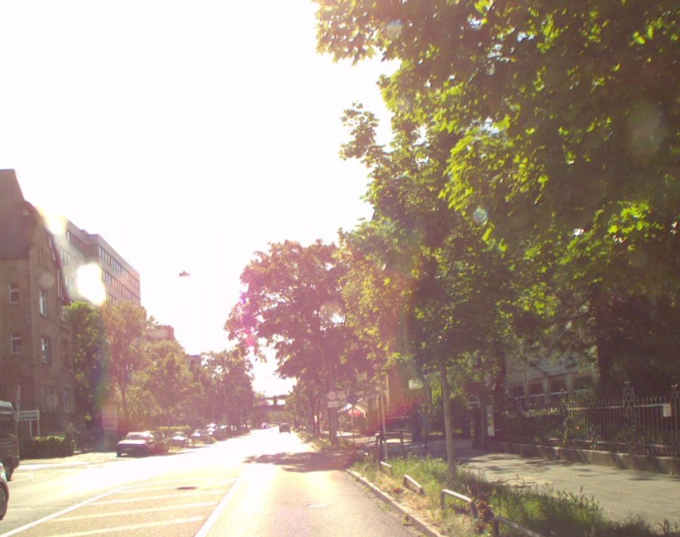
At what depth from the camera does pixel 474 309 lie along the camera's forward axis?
31.1ft

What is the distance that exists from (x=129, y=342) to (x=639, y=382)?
51.0m

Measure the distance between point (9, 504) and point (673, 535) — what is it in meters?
10.1

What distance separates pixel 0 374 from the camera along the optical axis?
129 feet

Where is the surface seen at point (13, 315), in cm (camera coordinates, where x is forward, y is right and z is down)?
(4180, -2258, 299)

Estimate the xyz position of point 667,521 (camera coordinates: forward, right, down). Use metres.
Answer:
(5.68, 2.91, 2.24)

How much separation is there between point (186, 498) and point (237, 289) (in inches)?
1064

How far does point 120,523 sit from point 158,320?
192 feet

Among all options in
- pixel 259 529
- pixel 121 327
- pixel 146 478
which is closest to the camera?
pixel 259 529

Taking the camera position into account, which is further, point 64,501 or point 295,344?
point 295,344

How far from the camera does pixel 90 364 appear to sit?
58105 mm

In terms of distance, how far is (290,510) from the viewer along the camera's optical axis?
9647 millimetres

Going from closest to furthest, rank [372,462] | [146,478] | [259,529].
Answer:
[259,529] → [146,478] → [372,462]

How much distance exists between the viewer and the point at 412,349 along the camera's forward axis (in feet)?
38.2

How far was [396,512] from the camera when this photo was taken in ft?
31.9

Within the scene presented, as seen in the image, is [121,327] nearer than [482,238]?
No

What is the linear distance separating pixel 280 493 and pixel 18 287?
37135 mm

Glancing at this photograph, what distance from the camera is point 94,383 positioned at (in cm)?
6124

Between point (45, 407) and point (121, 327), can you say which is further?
point (121, 327)

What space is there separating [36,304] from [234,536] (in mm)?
41064

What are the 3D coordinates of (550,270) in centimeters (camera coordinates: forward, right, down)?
(584, 178, 7)

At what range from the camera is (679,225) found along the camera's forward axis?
5.20m

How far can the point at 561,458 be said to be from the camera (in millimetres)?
15665
